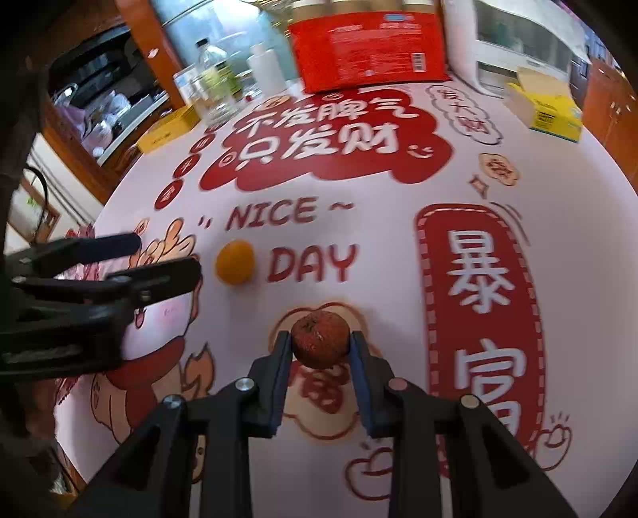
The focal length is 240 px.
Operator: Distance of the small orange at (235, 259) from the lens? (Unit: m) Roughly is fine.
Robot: Around 0.18 m
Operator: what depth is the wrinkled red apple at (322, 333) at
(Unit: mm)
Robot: Around 113 mm
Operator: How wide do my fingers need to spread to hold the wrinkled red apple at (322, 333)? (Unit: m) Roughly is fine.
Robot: Around 0.03 m
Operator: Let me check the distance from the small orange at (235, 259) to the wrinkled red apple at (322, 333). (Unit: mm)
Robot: Around 97 mm
